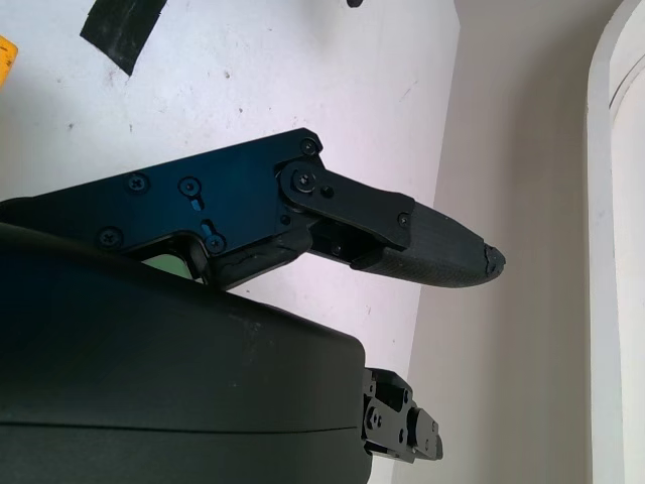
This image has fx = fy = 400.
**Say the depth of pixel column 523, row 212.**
95.9 cm, roughly.

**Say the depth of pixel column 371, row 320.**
51.2 cm, roughly.

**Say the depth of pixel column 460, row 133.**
94.7 cm, roughly.

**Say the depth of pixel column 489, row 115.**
103.3 cm, roughly.

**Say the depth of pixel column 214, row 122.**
27.2 cm, roughly.

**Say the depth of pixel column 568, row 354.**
77.3 cm, roughly.

